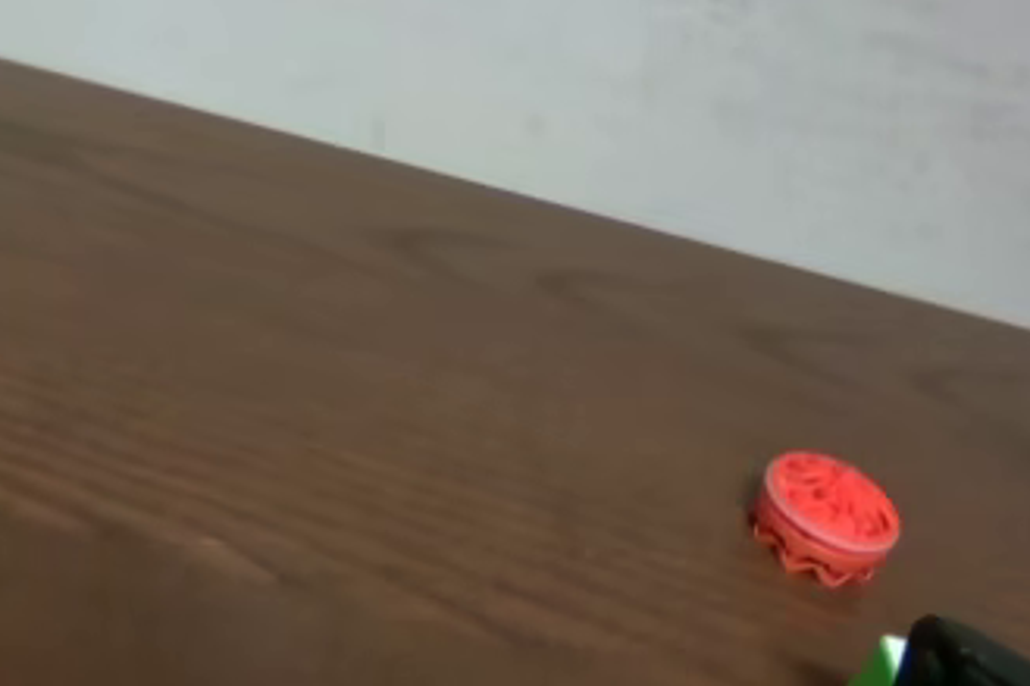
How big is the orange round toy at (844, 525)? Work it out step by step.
True size ~ 5.0 cm
Opposite edges: (760, 498), (894, 542)
Size in the image = sqrt((894 - 760)**2 + (542 - 498)**2) = 141 px
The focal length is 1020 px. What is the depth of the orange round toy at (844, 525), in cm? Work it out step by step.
Depth = focal length * true size / size in the image = 1020 * 5.0 / 141 = 36.2 cm
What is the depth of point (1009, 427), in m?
0.513
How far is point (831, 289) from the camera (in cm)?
60.1
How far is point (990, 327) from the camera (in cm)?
61.0
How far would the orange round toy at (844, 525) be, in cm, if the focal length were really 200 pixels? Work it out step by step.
Depth = focal length * true size / size in the image = 200 * 5.0 / 141 = 7.1 cm
